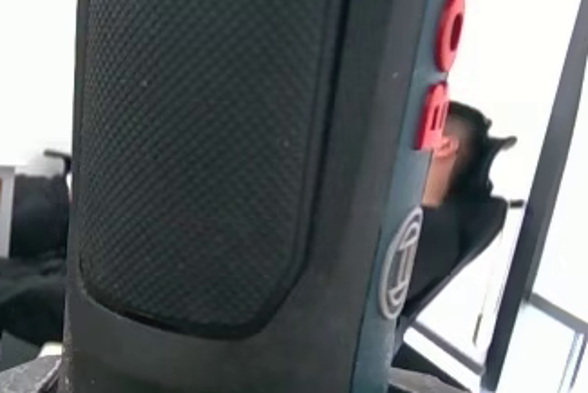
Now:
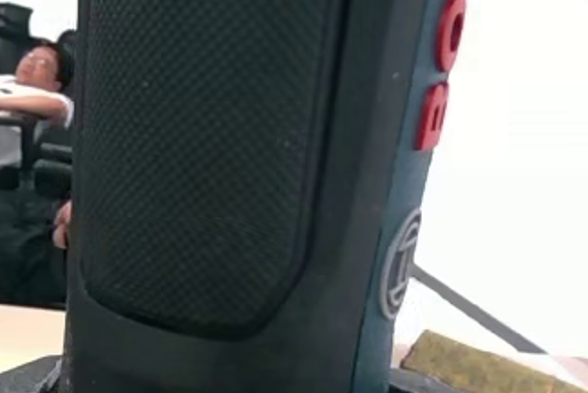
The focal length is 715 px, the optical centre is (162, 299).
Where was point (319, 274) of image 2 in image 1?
on the gripper
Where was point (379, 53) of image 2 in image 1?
on the gripper
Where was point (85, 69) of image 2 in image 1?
on the gripper
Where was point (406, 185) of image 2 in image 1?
on the gripper
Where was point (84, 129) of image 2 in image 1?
on the gripper
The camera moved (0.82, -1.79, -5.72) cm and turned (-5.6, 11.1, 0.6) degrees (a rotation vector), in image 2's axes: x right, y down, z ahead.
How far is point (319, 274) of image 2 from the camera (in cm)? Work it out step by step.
Same point in image 1: it moves with the camera, so can't triangulate
Depth ≈ 6.2 cm
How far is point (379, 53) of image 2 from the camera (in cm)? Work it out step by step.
Same point in image 1: it moves with the camera, so can't triangulate
Depth ≈ 5.7 cm
